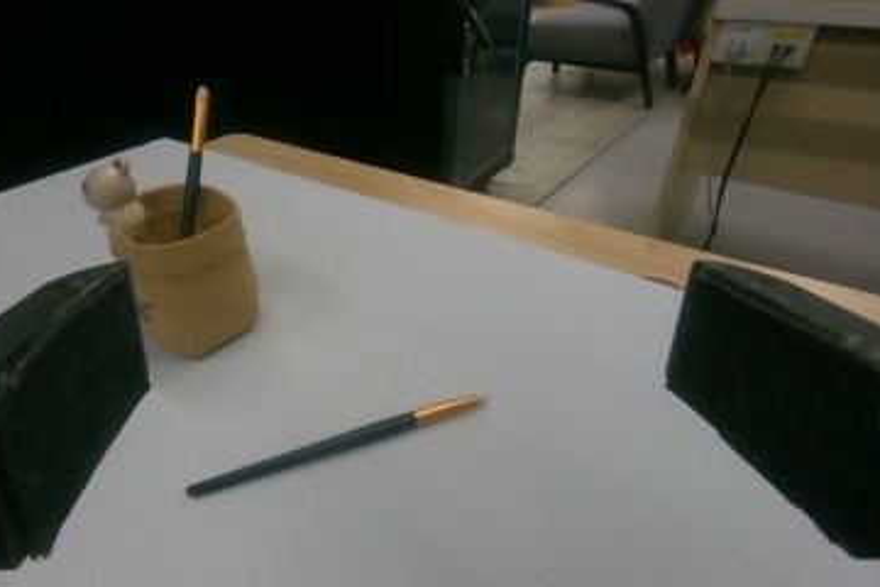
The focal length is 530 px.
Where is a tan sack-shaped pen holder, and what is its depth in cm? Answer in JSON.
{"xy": [194, 280], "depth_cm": 27.8}
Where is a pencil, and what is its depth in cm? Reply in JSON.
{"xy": [402, 421], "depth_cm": 25.5}
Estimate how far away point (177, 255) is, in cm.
26.6
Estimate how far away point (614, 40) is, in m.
2.904
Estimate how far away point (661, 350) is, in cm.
29.8
